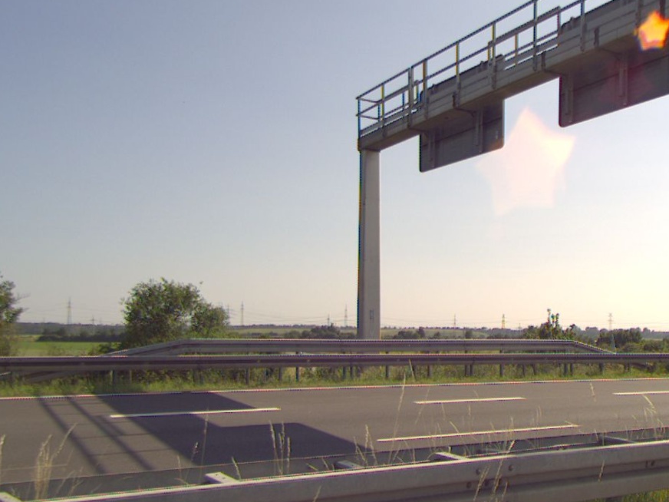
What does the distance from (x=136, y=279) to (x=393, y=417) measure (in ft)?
37.9

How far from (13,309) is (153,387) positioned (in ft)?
26.9

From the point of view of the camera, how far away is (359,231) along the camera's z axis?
70.7ft

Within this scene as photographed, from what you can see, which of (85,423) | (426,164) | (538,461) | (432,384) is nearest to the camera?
(538,461)

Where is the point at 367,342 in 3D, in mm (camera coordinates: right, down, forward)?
(927, 2389, 20264)

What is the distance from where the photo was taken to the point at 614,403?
49.2 ft

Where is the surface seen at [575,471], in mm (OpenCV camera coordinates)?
(1415, 1241, 4235)

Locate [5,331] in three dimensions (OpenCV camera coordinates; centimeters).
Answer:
(-827, 199, 2001)

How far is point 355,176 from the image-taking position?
72.4 feet

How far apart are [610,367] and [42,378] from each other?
17504 millimetres

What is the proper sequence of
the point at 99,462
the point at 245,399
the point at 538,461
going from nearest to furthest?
1. the point at 538,461
2. the point at 99,462
3. the point at 245,399

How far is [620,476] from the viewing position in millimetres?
4305

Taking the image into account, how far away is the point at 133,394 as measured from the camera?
15.4 m

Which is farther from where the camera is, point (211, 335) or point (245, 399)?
point (211, 335)

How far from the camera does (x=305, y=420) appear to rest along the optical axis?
1221 cm

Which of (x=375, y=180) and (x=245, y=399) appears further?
(x=375, y=180)

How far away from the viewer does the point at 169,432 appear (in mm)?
10818

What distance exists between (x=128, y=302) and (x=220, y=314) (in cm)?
310

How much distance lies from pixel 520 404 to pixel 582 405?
1248mm

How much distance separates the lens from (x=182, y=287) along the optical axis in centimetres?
2243

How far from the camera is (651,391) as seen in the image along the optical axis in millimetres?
17638

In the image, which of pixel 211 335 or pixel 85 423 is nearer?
pixel 85 423

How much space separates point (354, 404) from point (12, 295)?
12.9 m
